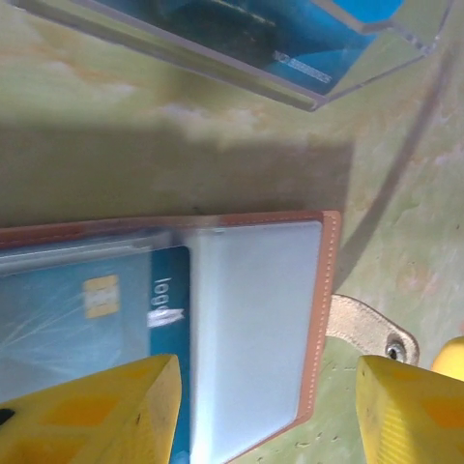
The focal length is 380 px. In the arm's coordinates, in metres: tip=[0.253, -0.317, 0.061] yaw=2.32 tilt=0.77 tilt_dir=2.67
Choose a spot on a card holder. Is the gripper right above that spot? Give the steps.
Card holder: at (261, 271)
Where the gripper would land: (195, 304)
Error right in the image ≈ 0.026 m
Error up in the image ≈ 0.004 m
Image right, in the arm's axes = (cos(yaw), sin(yaw)) = (cos(2.32), sin(2.32)) = (-0.681, 0.732)
Image up, in the arm's axes = (-sin(yaw), cos(yaw)) = (-0.732, -0.681)
Move = error right × image right + error up × image up = 0.026 × (-0.681, 0.732) + 0.004 × (-0.732, -0.681) = (-0.021, 0.016) m
New position = tip + move = (0.253, -0.317) + (-0.021, 0.016) = (0.232, -0.301) m
Distance to move = √((-0.021)² + 0.016²) = 0.026 m
Lined up (within 0.02 m)? 0.026 ≥ 0.02, so no
